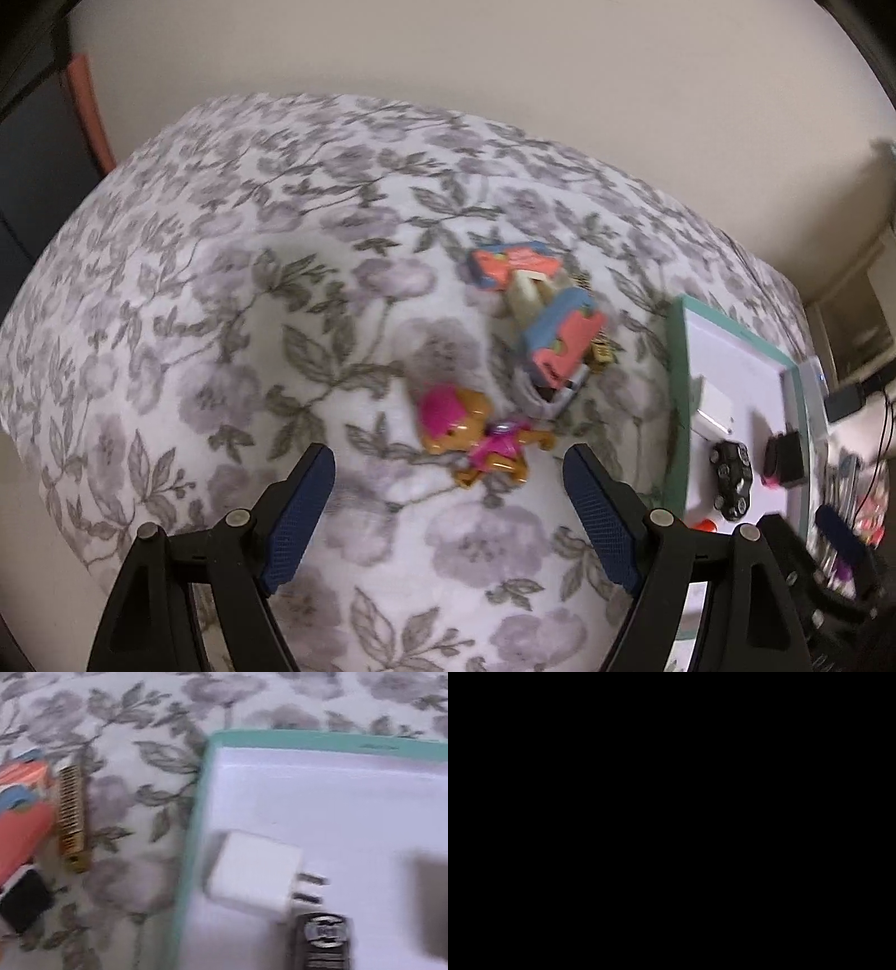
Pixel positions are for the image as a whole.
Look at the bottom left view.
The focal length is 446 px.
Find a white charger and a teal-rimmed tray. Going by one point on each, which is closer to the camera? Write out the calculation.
White charger: at (256, 875), depth ≈ 22.9 cm
Teal-rimmed tray: at (357, 738), depth ≈ 28.0 cm
Compare the depths: 22.9 < 28.0
Closer: white charger
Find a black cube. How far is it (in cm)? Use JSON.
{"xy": [24, 904], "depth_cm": 24.7}
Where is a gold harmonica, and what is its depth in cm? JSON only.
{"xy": [72, 817], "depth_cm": 27.5}
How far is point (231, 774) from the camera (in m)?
0.303
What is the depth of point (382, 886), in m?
0.247
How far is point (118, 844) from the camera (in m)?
0.284
